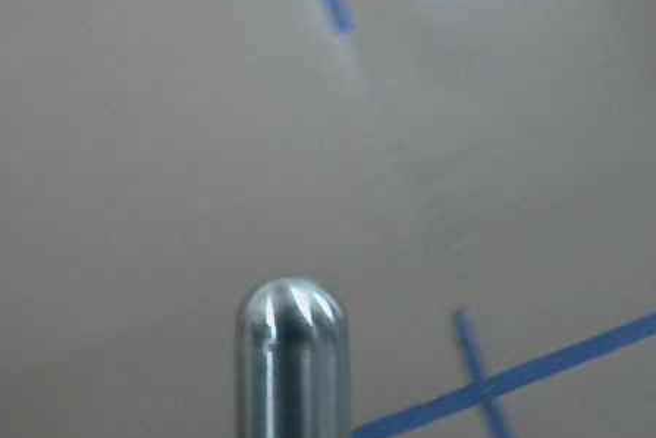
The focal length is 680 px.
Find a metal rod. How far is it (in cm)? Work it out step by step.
Location: (292, 356)
Edges: (238, 391), (348, 389)
Size in pixels = √((348 − 238)² + (391 − 389)²) = 110 px
Actual size ≈ 2.3 cm
Depth = focal length × actual size ÷ size in pixels = 680 × 2.3 ÷ 110 = 14.2 cm
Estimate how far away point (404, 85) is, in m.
0.41
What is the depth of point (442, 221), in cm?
38.4
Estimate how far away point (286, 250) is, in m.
0.37
